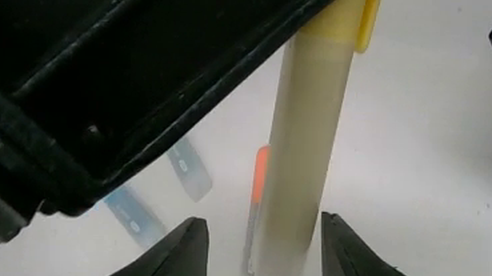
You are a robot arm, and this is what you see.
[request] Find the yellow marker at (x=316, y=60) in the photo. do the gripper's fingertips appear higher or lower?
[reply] lower
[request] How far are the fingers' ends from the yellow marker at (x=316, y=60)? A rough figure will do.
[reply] 0.05 m
